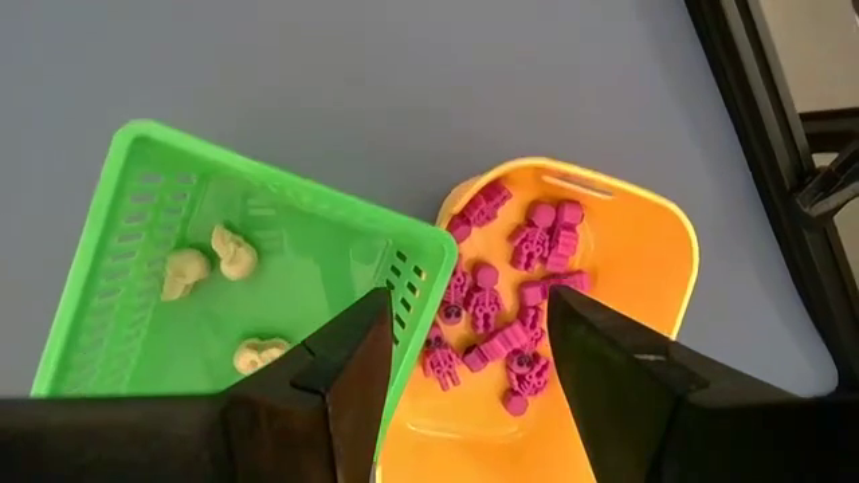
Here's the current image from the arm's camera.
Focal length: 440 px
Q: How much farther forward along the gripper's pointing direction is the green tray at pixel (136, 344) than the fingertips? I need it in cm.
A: about 6 cm
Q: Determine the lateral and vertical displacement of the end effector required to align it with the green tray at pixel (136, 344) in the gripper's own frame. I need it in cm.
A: 13 cm to the left and 5 cm down
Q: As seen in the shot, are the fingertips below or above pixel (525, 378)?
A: above
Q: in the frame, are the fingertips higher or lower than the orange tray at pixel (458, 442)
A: higher
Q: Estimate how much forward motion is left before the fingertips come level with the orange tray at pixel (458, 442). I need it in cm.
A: about 8 cm
